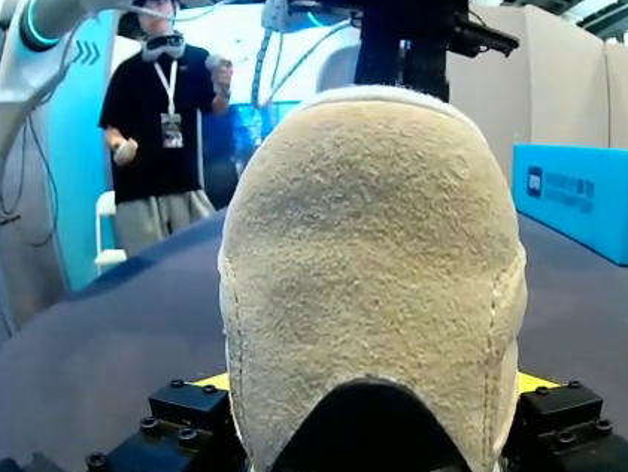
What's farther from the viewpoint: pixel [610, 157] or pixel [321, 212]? Pixel [610, 157].
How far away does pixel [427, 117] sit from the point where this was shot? Roughly 0.061 m.
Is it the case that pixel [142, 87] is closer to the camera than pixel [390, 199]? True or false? False.
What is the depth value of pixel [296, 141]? Roughly 0.066 m.
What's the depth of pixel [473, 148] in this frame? Roughly 0.061 m.
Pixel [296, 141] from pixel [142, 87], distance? Roughly 1.144 m.
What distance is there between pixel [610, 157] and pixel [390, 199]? Roughly 0.398 m.
